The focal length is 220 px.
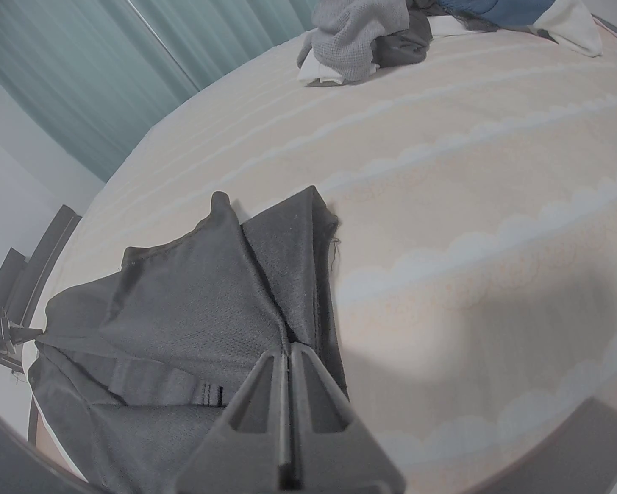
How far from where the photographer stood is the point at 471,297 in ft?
0.286

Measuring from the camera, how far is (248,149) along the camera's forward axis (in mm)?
239

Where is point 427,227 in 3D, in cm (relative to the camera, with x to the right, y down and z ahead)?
(6.5, -1.0, 11.2)

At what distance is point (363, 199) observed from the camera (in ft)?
0.452

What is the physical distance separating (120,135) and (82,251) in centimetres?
172.4

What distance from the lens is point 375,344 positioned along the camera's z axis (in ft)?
0.311

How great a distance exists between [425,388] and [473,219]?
0.085 meters

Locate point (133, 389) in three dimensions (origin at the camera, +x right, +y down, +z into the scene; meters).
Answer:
(-0.128, 0.110, 0.117)

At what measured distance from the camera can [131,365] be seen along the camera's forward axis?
13.0cm

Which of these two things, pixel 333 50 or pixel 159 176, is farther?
pixel 159 176

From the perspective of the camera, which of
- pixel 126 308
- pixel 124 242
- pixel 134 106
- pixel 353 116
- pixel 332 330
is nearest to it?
pixel 332 330

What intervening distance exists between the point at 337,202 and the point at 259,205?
0.218 ft

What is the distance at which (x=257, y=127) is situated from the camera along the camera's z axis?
0.862 ft

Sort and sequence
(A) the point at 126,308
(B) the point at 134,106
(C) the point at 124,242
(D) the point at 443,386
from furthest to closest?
(B) the point at 134,106, (C) the point at 124,242, (A) the point at 126,308, (D) the point at 443,386

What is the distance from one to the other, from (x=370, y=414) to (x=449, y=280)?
0.068m

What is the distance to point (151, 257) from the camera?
18.2cm

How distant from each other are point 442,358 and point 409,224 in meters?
0.069

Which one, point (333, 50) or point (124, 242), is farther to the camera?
point (124, 242)

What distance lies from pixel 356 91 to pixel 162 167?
40.3 cm

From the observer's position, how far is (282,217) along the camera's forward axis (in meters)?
0.126

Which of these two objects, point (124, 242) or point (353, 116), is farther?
point (124, 242)

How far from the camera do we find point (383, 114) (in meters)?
0.175

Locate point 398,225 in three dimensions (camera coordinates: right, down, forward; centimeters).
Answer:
(5.1, -1.2, 12.0)
